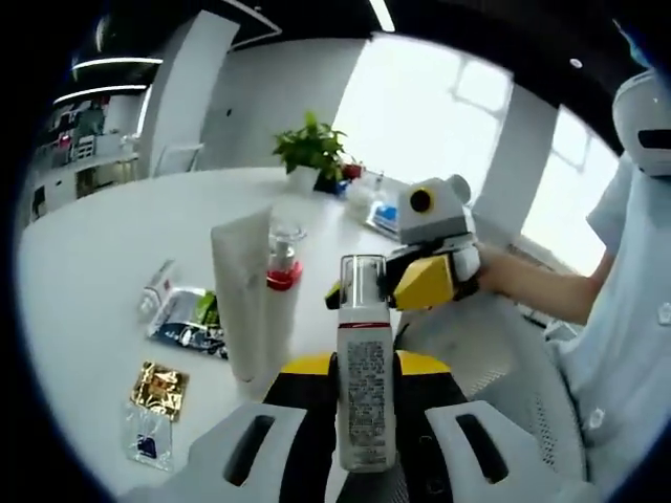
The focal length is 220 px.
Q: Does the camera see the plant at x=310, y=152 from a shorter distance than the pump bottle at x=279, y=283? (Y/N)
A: N.
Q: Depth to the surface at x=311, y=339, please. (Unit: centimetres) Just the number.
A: 28.3
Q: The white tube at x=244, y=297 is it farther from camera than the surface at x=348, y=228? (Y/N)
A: N.
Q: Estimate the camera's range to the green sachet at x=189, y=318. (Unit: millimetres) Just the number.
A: 226
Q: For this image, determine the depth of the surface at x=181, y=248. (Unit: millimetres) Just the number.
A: 343
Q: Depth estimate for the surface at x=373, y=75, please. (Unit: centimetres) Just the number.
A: 183.6
